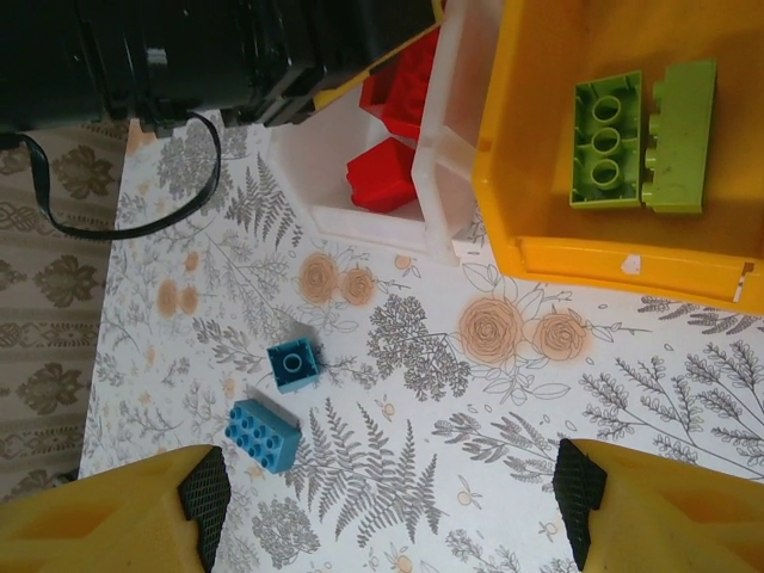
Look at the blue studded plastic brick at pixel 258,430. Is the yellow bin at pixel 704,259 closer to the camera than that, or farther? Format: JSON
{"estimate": "closer"}
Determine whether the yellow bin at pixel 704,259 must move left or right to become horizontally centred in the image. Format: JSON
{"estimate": "left"}
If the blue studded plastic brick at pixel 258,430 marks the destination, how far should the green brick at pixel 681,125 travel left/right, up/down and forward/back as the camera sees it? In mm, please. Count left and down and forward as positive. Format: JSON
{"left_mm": 229, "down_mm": 182, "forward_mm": 159}
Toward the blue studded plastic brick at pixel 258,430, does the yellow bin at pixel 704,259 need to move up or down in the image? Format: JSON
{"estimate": "down"}
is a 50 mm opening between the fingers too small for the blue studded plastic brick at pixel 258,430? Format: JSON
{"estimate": false}
